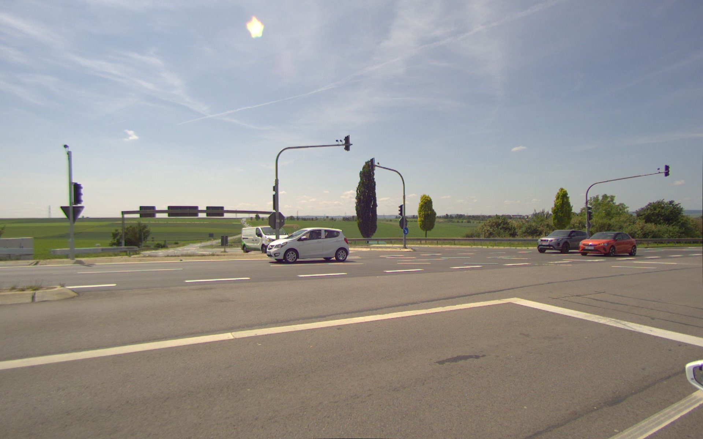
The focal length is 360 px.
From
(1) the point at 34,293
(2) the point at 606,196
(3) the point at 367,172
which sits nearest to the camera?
(1) the point at 34,293

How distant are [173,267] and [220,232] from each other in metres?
15.5

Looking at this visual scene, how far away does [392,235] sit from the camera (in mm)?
41848

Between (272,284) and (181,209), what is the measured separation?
2314 inches

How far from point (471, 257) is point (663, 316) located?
37.0 ft

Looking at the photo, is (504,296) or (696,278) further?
(696,278)

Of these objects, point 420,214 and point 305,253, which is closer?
point 305,253

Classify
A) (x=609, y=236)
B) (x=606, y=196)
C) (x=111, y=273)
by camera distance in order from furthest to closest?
(x=606, y=196) → (x=609, y=236) → (x=111, y=273)

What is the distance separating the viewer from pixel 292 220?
58.9 meters

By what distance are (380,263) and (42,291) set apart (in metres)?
10.1

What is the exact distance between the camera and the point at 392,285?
8.29 meters

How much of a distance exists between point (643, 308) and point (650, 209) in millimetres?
53728

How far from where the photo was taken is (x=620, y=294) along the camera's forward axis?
7911 millimetres

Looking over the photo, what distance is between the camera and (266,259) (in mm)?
15802

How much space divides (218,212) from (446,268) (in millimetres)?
59244

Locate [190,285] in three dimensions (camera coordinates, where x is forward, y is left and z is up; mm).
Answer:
(7940, 3595, -1353)

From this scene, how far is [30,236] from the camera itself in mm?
23573

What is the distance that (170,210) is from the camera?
199 ft

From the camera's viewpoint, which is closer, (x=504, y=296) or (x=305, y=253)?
(x=504, y=296)

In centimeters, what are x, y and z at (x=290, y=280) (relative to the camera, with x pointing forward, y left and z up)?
(897, 158, -140)

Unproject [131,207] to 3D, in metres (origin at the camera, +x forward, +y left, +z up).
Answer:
(56.54, 34.86, 2.20)

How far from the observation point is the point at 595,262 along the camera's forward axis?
15.1 m

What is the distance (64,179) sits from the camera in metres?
14.4
